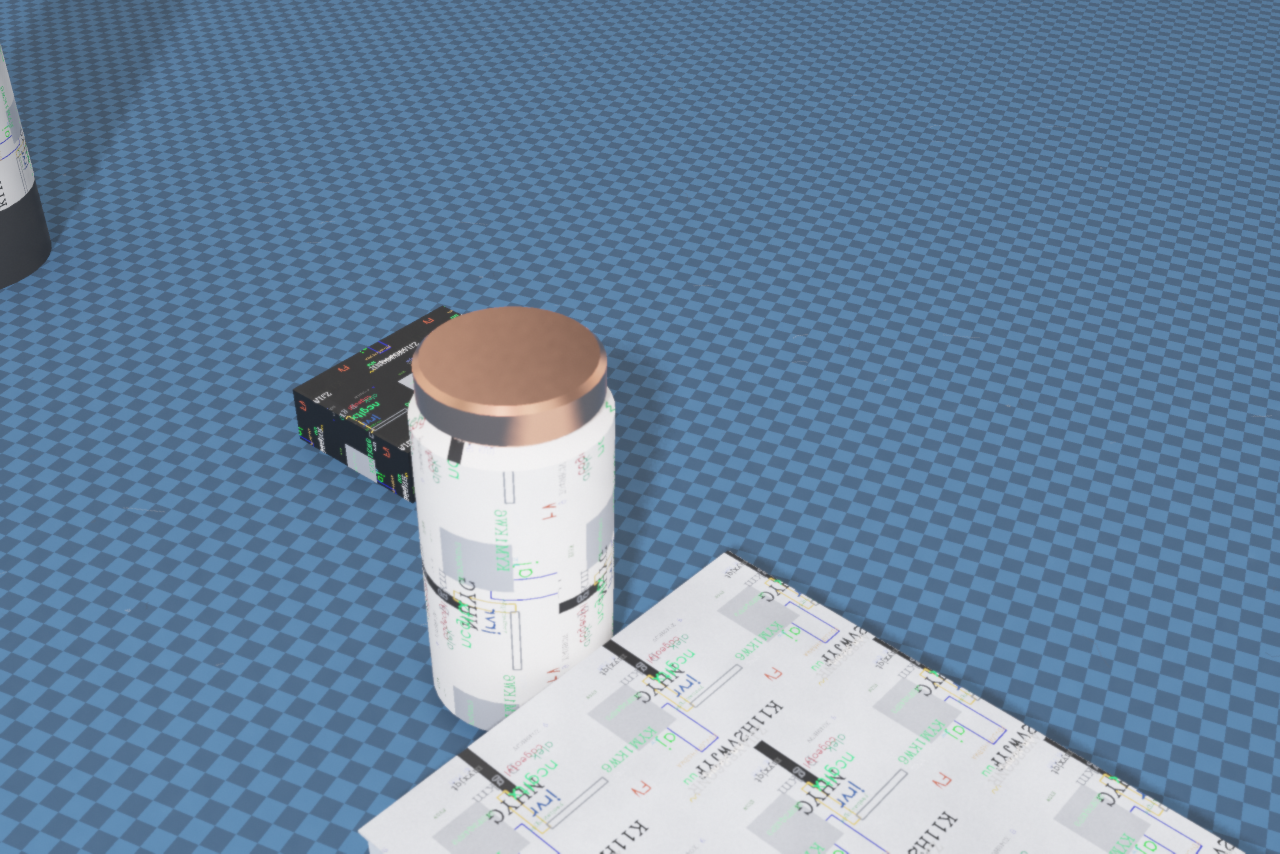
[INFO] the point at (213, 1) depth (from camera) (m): 1.059
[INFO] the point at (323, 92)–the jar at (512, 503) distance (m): 0.588
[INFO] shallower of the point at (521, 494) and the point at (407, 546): point at (521, 494)
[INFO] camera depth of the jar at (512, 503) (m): 0.418
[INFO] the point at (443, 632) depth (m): 0.463
